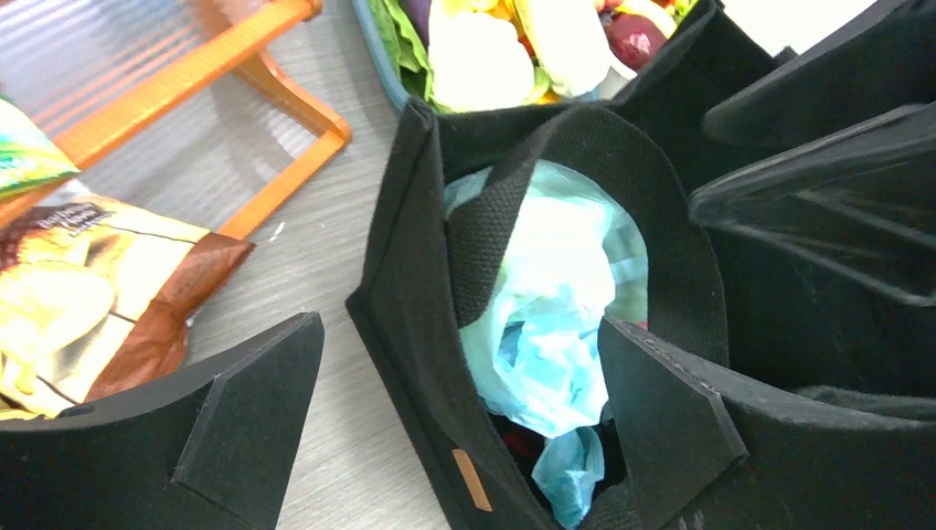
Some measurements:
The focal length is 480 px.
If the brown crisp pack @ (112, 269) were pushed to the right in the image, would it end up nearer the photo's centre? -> yes
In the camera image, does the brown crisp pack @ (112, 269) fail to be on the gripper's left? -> no
